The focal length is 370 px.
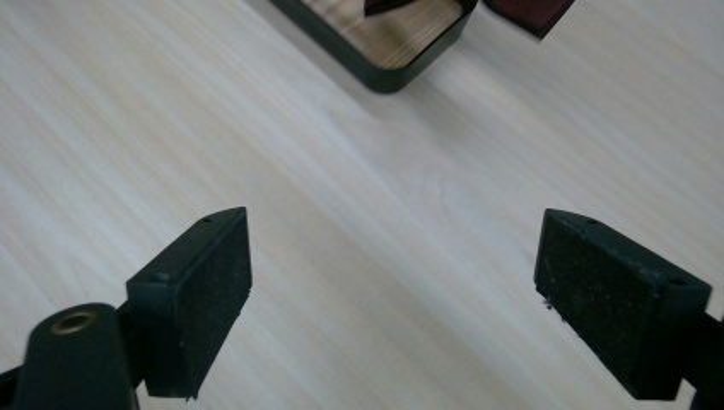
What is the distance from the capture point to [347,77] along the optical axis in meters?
0.26

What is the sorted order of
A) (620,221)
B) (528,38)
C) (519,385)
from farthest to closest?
(528,38)
(620,221)
(519,385)

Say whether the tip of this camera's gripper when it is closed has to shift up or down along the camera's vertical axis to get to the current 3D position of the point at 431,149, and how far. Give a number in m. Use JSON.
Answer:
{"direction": "up", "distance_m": 0.044}

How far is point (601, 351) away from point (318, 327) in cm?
16.7

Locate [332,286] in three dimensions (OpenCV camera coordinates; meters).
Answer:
(-0.018, 0.049, 0.225)

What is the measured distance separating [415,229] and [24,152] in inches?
10.03

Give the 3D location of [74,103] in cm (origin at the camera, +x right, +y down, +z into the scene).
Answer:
(-19.3, -6.8, 24.7)

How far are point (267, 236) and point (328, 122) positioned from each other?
8.8cm

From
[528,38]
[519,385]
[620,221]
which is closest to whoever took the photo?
[519,385]

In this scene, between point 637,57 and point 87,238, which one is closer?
point 87,238

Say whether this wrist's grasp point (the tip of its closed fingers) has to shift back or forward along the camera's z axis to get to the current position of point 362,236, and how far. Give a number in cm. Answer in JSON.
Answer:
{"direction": "forward", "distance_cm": 12.2}

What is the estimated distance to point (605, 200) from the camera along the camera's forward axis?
25.3 cm

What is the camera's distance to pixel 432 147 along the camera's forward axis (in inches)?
10.02

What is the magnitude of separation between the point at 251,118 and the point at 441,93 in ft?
0.44

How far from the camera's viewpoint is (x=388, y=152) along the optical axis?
25.1 cm

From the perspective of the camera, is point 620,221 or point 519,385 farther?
point 620,221

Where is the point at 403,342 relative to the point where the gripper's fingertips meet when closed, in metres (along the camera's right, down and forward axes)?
(0.016, 0.075, 0.107)

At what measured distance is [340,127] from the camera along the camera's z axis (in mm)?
254

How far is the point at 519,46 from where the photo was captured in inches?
11.11

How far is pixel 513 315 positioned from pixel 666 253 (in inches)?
4.63

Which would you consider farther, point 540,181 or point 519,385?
point 540,181

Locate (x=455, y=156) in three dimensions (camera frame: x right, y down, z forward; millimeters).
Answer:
(64, -33, 254)

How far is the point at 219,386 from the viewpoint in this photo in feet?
0.68

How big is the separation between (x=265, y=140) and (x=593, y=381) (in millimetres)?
253

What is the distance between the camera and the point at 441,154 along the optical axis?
0.25m

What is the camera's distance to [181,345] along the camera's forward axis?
0.214 ft

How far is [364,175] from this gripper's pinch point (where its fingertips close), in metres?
0.14
